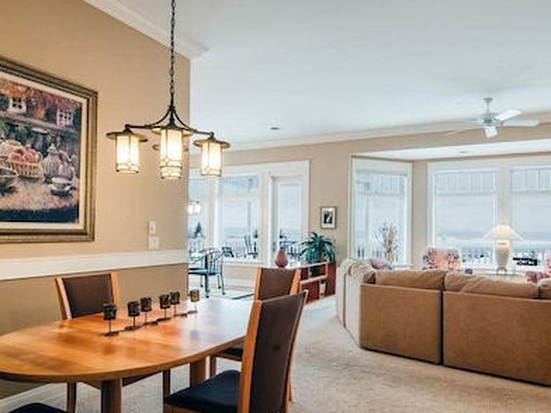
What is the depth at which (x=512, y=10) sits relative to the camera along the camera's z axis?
3.34 meters

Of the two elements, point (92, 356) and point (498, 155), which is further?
point (498, 155)

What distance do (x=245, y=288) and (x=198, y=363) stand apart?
5.88m

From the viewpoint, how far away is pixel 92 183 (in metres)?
3.29

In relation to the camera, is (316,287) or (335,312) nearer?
(335,312)

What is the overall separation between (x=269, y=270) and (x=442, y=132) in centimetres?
486

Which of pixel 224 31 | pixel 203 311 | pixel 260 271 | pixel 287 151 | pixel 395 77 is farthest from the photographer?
pixel 287 151

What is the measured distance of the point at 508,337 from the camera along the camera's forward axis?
326 centimetres

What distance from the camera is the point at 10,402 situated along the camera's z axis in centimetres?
281

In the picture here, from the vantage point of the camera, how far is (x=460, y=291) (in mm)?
3565

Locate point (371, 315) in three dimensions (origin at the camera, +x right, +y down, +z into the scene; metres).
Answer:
(0.93, 1.05, 4.07)

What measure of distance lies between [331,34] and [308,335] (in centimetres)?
305

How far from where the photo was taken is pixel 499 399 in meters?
2.89

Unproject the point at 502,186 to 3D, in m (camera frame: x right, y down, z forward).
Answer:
(4.04, -0.36, 7.42)

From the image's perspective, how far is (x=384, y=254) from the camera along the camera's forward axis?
783 cm

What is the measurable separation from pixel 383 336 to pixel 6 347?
3064mm

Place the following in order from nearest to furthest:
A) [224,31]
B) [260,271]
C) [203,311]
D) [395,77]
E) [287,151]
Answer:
[203,311], [260,271], [224,31], [395,77], [287,151]

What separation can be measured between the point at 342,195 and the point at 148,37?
15.2 feet

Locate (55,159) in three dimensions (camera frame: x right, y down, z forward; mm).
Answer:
(-1451, -306, 3066)

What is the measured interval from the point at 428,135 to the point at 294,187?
266 centimetres

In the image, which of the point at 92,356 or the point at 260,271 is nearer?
the point at 92,356

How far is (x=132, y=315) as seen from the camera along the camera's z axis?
229 centimetres

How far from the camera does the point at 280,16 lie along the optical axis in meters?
3.60
